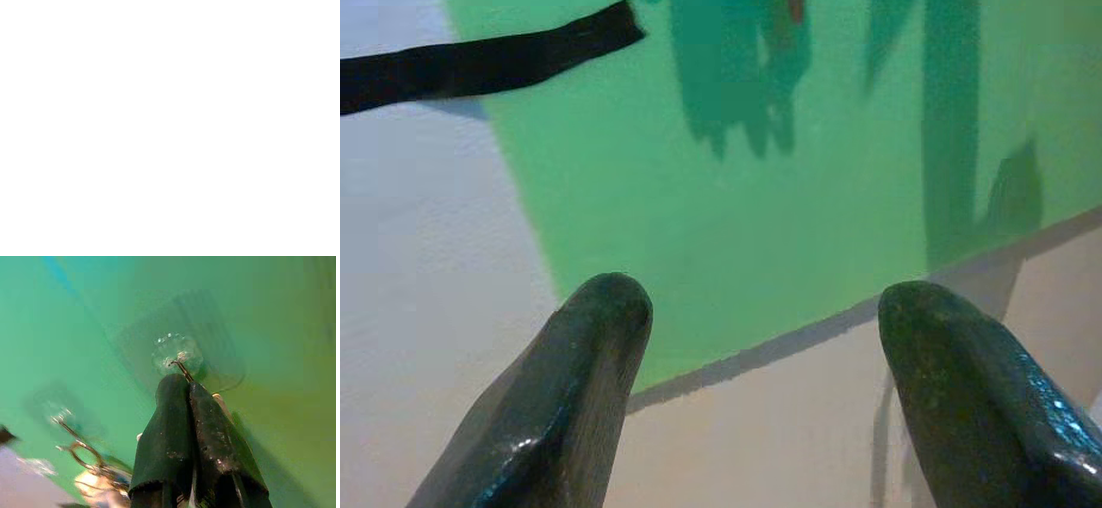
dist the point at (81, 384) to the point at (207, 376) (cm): 7.9
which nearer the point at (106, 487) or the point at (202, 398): point at (202, 398)
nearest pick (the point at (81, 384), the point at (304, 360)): point at (304, 360)
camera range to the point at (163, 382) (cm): 10.0
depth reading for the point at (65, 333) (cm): 11.6
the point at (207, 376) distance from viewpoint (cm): 11.0
